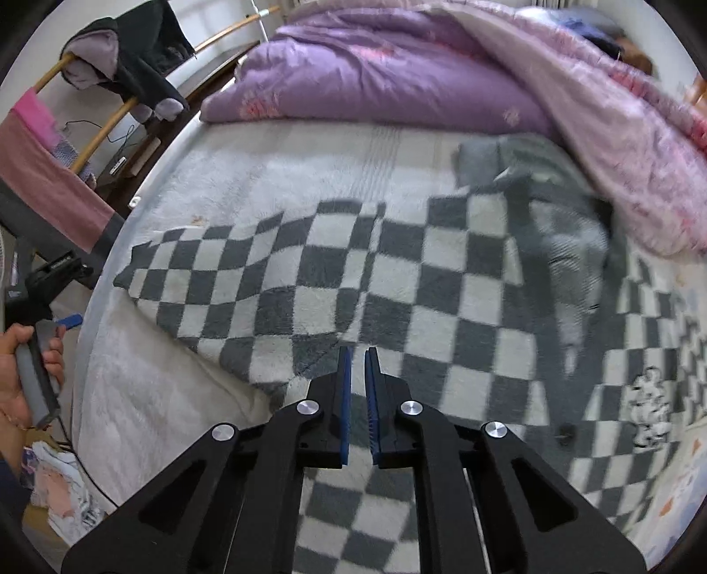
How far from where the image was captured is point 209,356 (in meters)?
0.269

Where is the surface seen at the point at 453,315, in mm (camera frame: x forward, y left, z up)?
(257, -102, -27)

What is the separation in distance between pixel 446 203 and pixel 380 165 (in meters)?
0.134

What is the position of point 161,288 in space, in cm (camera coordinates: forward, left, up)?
(31.8, 27.2, 0.1)

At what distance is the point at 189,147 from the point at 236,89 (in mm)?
176

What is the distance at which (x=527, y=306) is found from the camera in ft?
0.811

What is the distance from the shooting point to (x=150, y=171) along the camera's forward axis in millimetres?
908

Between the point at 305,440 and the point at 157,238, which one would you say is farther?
the point at 157,238

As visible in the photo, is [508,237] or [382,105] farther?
[382,105]

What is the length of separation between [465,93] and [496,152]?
0.133m

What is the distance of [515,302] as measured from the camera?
25.2 centimetres

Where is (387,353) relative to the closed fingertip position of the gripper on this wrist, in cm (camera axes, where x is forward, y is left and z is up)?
(11.7, -3.2, -2.4)

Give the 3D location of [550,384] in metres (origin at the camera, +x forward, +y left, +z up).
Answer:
(0.216, -0.211, -0.102)

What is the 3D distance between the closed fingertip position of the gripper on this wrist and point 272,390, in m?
0.135

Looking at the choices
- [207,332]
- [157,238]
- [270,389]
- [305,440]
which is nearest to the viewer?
[305,440]

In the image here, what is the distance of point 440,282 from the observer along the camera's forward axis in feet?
0.888

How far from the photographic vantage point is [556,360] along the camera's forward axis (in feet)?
0.732

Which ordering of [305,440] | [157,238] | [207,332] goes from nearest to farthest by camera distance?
[305,440] < [207,332] < [157,238]

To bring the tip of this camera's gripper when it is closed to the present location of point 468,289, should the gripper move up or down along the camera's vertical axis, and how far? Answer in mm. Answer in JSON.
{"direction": "up", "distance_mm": 36}

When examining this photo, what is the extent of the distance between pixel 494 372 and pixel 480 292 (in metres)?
0.085

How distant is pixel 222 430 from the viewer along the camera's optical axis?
0.217 ft

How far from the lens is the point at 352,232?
298 mm

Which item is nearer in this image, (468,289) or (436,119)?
(468,289)

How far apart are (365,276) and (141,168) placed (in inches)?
50.45

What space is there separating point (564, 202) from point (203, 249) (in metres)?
0.511

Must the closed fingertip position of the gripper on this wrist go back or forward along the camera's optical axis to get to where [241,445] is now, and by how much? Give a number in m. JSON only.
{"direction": "back", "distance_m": 0.063}

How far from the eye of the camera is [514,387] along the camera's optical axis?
224mm
